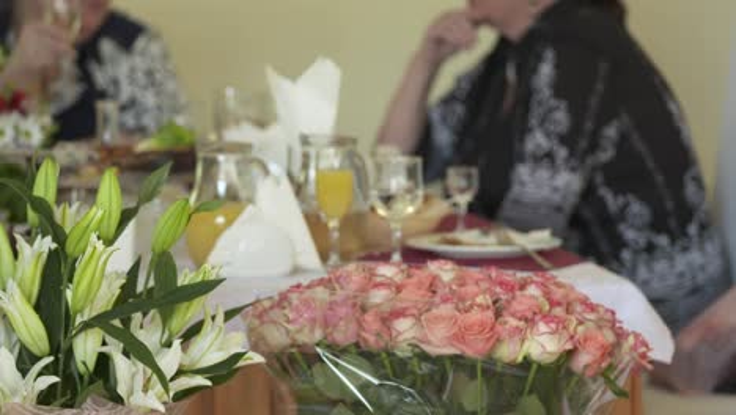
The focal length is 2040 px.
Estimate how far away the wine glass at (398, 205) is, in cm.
275.0
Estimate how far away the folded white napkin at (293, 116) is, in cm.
298.4
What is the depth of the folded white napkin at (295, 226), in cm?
259.6
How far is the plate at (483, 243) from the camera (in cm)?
287.6
